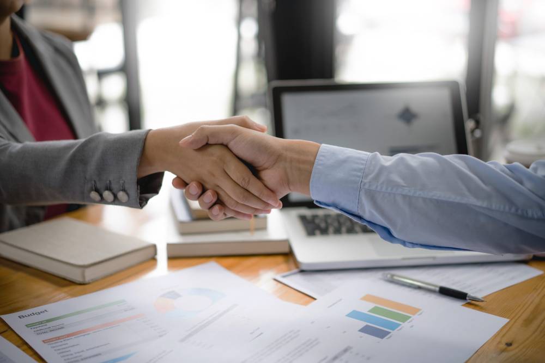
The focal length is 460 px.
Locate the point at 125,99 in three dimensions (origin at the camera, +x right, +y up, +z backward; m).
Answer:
(-0.86, 0.48, -2.67)

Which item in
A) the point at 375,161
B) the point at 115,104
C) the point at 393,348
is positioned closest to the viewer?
the point at 393,348

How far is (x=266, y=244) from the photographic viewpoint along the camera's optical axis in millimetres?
1021

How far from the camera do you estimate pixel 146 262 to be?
98 centimetres

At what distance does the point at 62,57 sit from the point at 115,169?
869 millimetres

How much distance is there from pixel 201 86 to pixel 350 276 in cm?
229

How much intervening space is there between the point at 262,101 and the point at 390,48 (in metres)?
1.42

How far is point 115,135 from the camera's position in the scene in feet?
3.18

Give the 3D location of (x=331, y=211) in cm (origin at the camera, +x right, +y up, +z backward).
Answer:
(16, -8, -122)

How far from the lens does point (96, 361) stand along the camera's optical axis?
0.64m

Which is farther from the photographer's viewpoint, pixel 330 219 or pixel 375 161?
pixel 330 219

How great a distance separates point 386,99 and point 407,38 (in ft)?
2.93

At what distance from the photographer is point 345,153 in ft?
2.81

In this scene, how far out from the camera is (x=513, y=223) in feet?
2.51

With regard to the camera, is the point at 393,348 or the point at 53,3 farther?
the point at 53,3

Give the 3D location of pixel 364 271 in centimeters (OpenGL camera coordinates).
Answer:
(19, -19, -93)

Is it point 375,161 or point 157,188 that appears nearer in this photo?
point 375,161

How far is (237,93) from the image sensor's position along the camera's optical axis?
315 centimetres

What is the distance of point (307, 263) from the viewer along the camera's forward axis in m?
0.92

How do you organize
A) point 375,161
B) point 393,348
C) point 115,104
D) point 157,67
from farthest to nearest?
point 115,104
point 157,67
point 375,161
point 393,348

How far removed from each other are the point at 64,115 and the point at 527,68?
2050mm

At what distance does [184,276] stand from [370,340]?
1.30 feet

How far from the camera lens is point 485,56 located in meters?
1.83
